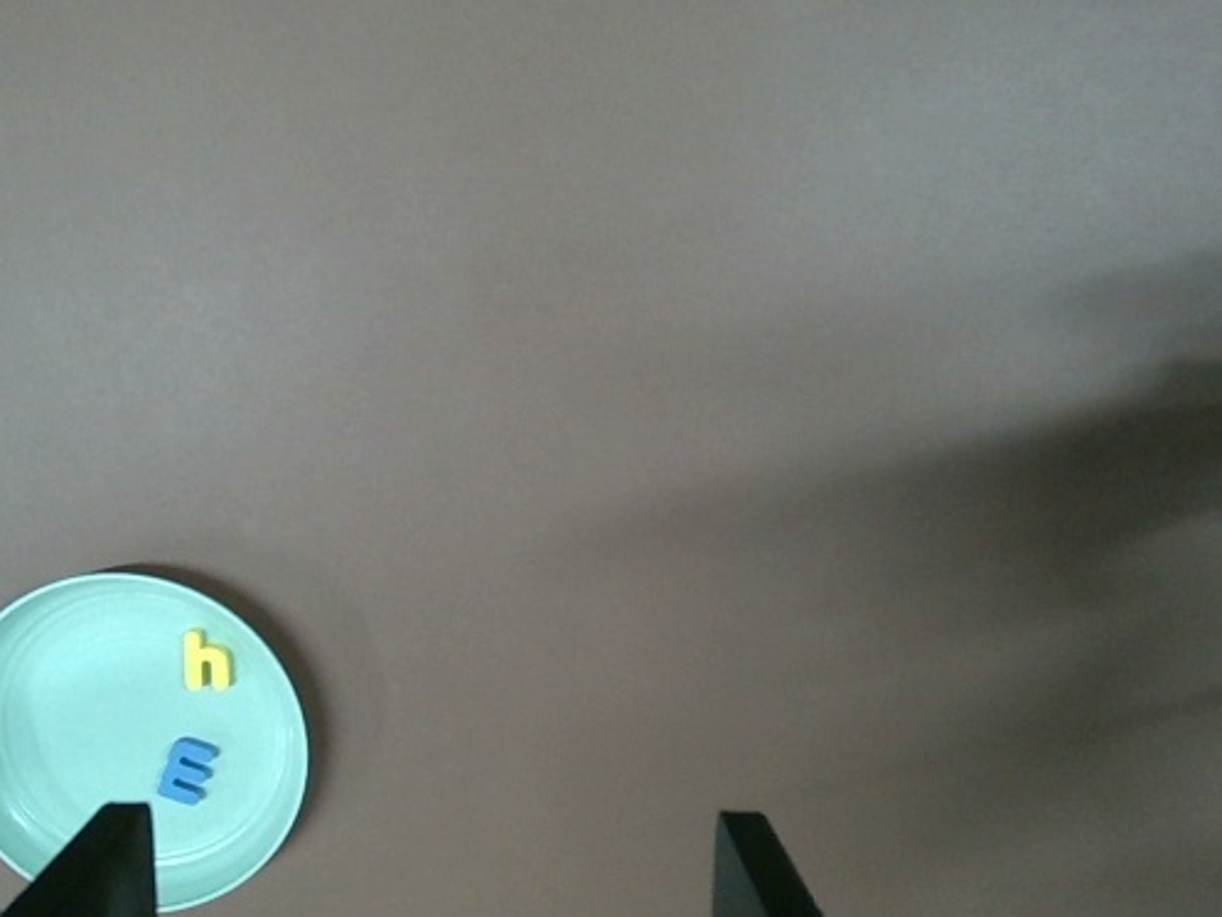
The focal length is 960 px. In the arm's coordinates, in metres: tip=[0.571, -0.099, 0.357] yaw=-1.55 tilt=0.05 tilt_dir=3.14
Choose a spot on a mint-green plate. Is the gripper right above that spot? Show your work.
Mint-green plate: pixel (72, 704)
Where the gripper would land: (479, 523)
Error right in the picture ≈ -0.233 m
Error up in the picture ≈ -0.099 m
Picture right, in the arm's axes = (cos(yaw), sin(yaw)) = (cos(-1.55), sin(-1.55)) = (0.021, -1.000)
Picture up, in the arm's axes = (-sin(yaw), cos(yaw)) = (1.000, 0.021)
Move = error right * picture right + error up * picture up = -0.233 * (0.021, -1.000) + (-0.099) * (1.000, 0.021) = (-0.104, 0.231) m
Goal = tip + move = (0.571, -0.099) + (-0.104, 0.231) = (0.467, 0.132) m
Length of the move = sqrt((-0.104)^2 + 0.231^2) = 0.253 m
Lined up (within 0.02 m)? 0.253 >= 0.02, so no
